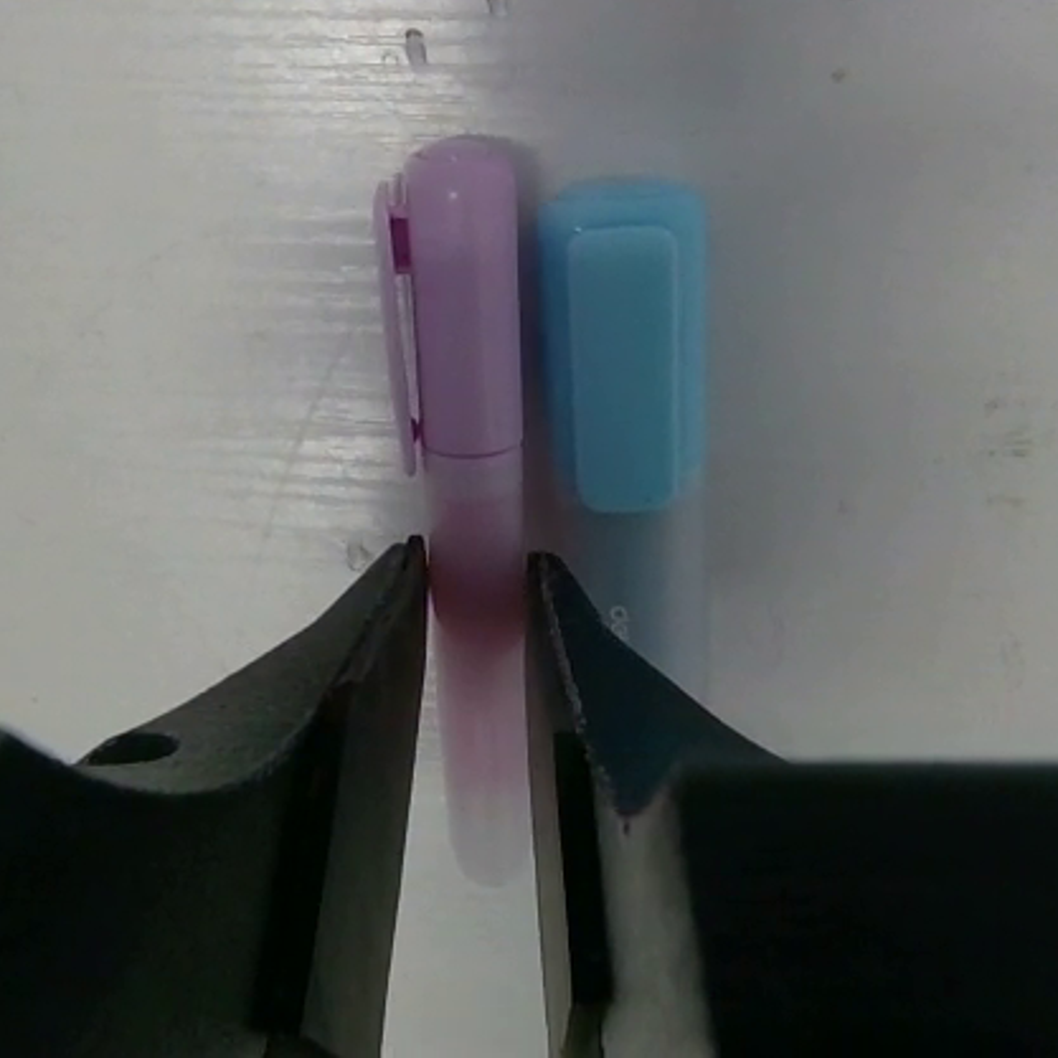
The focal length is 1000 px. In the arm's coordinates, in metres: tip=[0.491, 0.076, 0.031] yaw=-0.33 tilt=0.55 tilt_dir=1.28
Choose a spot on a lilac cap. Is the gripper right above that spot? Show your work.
Lilac cap: at (447, 219)
Going straight down, the gripper lands at: (474, 573)
Gap right in the image ≈ -0.003 m
Gap up in the image ≈ 0.053 m
Image right, in the arm's axes = (cos(yaw), sin(yaw)) = (cos(-0.33), sin(-0.33)) = (0.946, -0.324)
Image up, in the arm's axes = (-sin(yaw), cos(yaw)) = (0.324, 0.946)
Move = gap right × image right + gap up × image up = -0.003 × (0.946, -0.324) + 0.053 × (0.324, 0.946) = (0.014, 0.051) m
New position = tip + move = (0.491, 0.076) + (0.014, 0.051) = (0.505, 0.127) m
Distance to move = √(0.014² + 0.051²) = 0.053 m
Lined up (within 0.02 m)? 0.053 ≥ 0.02, so no
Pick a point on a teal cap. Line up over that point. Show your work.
Teal cap: at (622, 239)
Going straight down, the gripper lands at: (474, 573)
Gap right in the image ≈ 0.019 m
Gap up in the image ≈ 0.050 m
Image right, in the arm's axes = (cos(yaw), sin(yaw)) = (cos(-0.33), sin(-0.33)) = (0.946, -0.324)
Image up, in the arm's axes = (-sin(yaw), cos(yaw)) = (0.324, 0.946)
Move = gap right × image right + gap up × image up = 0.019 × (0.946, -0.324) + 0.050 × (0.324, 0.946) = (0.034, 0.041) m
New position = tip + move = (0.491, 0.076) + (0.034, 0.041) = (0.525, 0.117) m
Distance to move = √(0.034² + 0.041²) = 0.053 m
Already lined up (within 0.02 m)? 0.053 ≥ 0.02, so no
